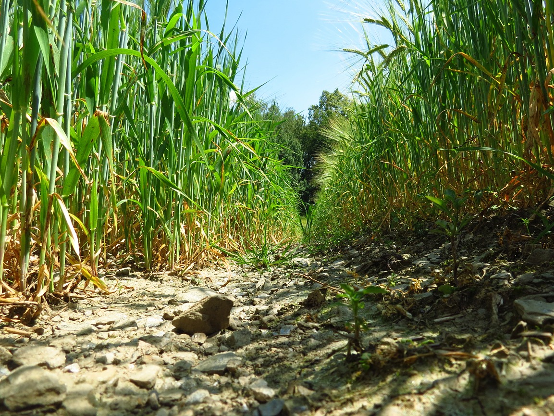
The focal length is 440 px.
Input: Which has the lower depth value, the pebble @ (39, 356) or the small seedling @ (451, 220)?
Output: It's the pebble.
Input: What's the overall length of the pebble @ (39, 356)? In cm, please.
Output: Probably 5.7 cm.
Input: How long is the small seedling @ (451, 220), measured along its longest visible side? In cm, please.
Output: About 14.1 cm.
